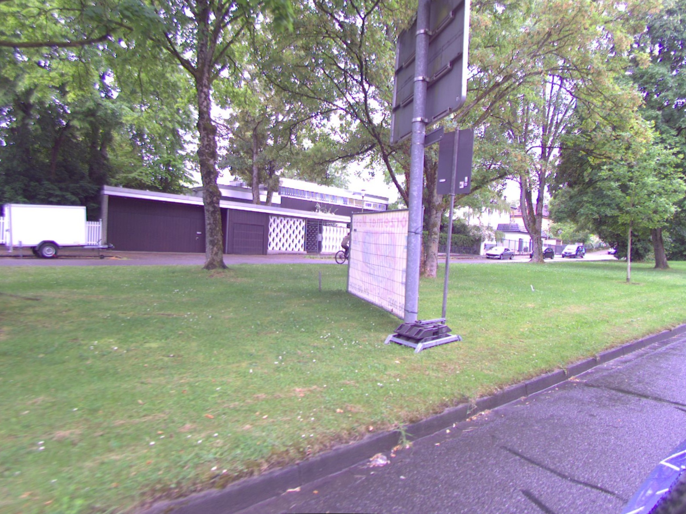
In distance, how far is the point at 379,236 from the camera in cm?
807

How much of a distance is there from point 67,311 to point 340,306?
4.35m

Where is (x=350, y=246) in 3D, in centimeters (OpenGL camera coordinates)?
(17, 24, -960)

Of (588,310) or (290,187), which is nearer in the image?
(588,310)

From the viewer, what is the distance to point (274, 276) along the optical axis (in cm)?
1190

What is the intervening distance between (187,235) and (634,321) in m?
25.0

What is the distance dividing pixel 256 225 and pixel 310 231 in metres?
10.8

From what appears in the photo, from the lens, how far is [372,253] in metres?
8.43

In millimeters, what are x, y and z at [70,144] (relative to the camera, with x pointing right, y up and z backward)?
(-14517, 5758, -22252)

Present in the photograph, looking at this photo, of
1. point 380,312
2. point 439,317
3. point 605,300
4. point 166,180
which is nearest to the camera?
point 439,317

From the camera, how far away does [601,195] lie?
26406 millimetres

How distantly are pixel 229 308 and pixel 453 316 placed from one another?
396 centimetres

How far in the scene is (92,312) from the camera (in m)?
6.22

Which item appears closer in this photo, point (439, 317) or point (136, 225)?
point (439, 317)

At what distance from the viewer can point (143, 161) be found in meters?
29.7

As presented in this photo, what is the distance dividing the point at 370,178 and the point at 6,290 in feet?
64.8

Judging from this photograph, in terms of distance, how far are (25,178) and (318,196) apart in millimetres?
24726

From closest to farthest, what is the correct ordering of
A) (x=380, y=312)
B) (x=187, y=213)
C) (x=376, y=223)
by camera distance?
(x=380, y=312), (x=376, y=223), (x=187, y=213)

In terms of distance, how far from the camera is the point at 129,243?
2510cm

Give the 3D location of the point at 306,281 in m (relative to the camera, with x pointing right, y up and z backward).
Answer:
(-0.97, -0.63, -11.30)

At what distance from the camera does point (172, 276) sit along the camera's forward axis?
11135mm

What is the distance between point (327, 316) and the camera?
7082 millimetres

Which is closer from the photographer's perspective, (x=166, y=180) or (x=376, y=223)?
(x=376, y=223)
